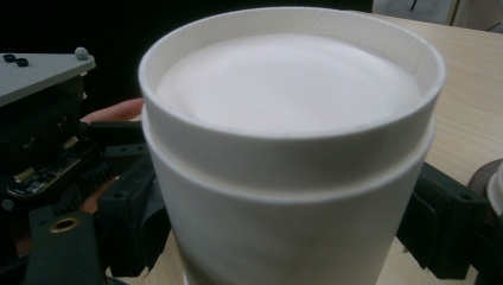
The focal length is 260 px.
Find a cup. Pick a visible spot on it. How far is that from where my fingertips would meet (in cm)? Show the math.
Where the fingertips would meet: pixel (271, 157), depth ≈ 11.2 cm
Cup: pixel (291, 92), depth ≈ 7.0 cm
Ahead = object depth − fingertip depth = 7.0 − 11.2 = -4.2 cm
Right of the fingertips ≈ 0.2 cm
Down from the fingertips ≈ -2.0 cm
Distance = √(ahead² + right² + down²) = √((-4.2)² + 0.2² + (-2.0)²) = 4.7 cm
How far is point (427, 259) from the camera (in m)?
0.072
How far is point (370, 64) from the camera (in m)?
0.075
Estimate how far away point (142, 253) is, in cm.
6.9
